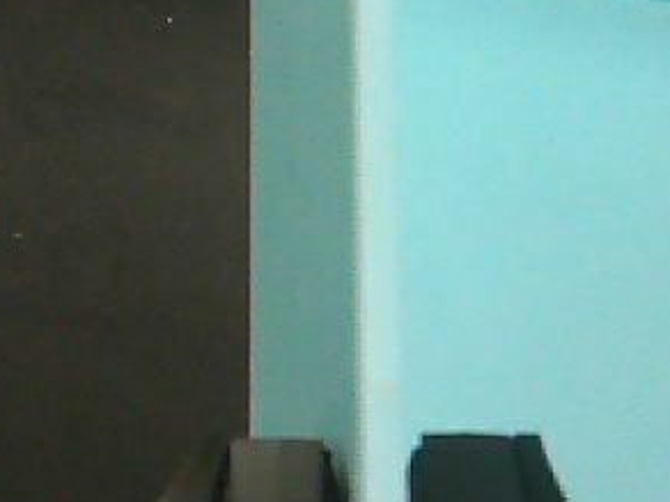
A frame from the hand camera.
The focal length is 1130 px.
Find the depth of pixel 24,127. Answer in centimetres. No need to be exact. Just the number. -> 77
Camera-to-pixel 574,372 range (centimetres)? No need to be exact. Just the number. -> 22
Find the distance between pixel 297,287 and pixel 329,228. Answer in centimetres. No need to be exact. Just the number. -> 3
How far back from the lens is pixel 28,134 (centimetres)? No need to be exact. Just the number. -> 76
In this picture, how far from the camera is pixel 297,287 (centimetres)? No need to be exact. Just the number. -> 16
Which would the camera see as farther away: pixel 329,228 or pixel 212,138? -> pixel 212,138
